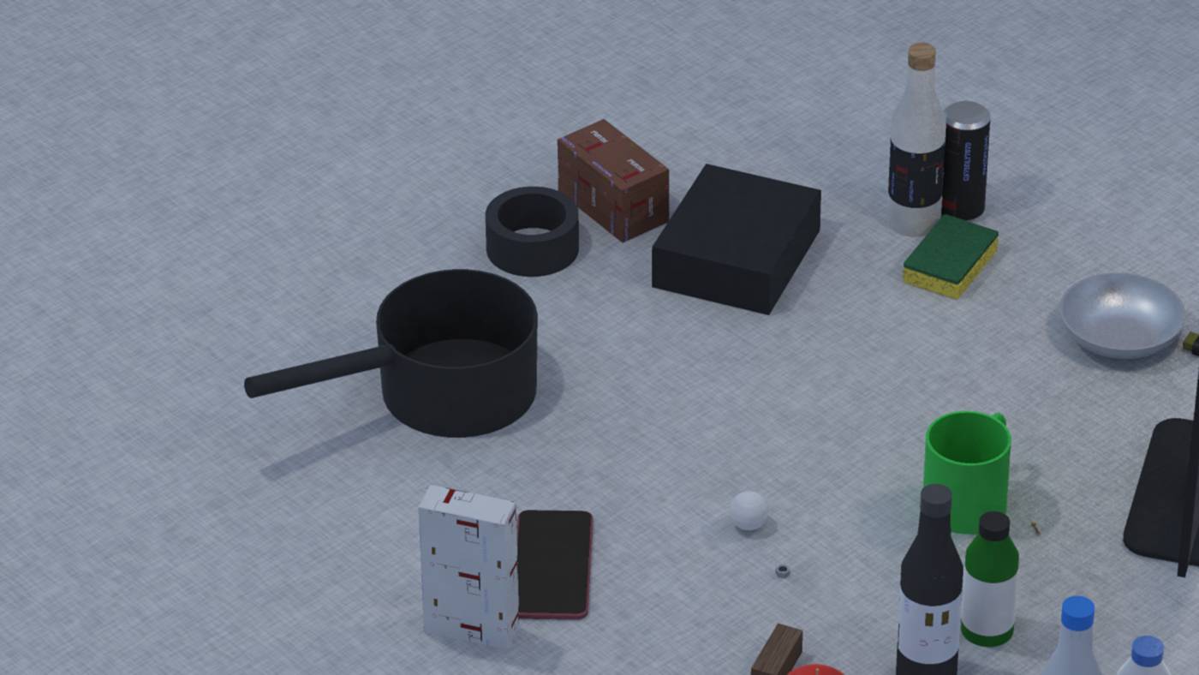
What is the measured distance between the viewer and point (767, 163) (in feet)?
15.699

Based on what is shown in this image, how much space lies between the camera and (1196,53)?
4.951 metres

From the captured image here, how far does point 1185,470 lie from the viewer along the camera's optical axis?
4340 mm

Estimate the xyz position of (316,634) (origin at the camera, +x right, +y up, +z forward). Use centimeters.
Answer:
(-28.1, -29.4, 416.9)

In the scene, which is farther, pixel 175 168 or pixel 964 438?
pixel 175 168

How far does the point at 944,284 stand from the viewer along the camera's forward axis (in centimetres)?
457.9

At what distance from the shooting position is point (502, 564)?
4.079m

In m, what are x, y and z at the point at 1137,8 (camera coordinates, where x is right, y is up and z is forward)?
(0.644, 0.394, 5.027)

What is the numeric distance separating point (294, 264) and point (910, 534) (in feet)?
2.625

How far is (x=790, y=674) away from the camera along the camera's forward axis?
158.29 inches

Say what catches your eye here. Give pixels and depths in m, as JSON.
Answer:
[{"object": "pot", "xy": [441, 355], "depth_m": 4.509}, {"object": "bowl", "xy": [1122, 314], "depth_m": 4.555}]

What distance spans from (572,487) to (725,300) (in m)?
0.347

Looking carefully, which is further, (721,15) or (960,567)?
(721,15)

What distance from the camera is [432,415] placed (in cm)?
439.0

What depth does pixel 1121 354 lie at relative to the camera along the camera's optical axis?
14.638 ft

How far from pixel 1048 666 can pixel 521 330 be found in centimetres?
83.0

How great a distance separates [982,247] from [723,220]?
0.941ft

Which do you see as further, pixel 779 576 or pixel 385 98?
pixel 385 98
